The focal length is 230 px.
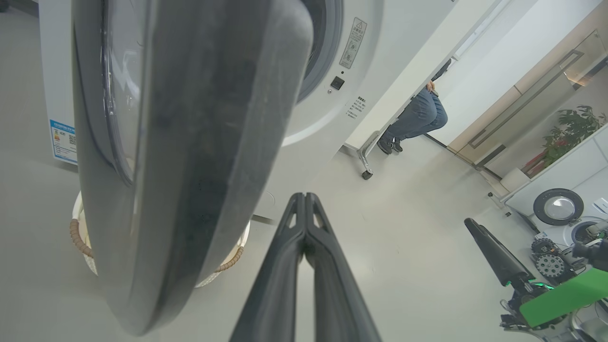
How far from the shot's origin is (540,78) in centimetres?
277.1

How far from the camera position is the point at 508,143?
3.35 meters

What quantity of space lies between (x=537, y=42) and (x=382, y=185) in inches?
116.75

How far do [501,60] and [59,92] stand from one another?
12.371ft

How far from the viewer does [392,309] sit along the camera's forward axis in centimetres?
74.4

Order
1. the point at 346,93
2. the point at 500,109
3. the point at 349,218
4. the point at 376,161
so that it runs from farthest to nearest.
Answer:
the point at 500,109 → the point at 376,161 → the point at 349,218 → the point at 346,93

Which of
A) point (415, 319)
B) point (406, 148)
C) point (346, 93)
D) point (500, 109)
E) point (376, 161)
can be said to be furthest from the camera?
point (500, 109)

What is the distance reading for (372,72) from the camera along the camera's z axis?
43.2cm

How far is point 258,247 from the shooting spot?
0.65m

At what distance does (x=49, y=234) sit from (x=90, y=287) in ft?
0.45

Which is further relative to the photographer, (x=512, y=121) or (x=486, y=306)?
(x=512, y=121)

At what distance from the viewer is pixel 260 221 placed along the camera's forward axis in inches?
27.85

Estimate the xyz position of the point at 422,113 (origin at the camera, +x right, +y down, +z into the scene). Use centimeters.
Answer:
(85.4, -37.1, 165.5)

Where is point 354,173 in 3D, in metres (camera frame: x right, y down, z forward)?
(0.283, 0.045, 1.291)

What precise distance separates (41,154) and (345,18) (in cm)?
73.4

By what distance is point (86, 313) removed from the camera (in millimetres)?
380

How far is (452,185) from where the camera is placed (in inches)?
86.11

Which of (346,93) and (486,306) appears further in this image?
(486,306)

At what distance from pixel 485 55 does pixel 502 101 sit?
29.08 inches

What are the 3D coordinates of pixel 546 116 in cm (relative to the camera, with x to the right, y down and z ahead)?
(336.5, -68.8, 305.7)

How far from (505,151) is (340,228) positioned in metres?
3.89

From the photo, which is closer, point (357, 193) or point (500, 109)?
point (357, 193)

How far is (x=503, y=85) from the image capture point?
9.344 ft
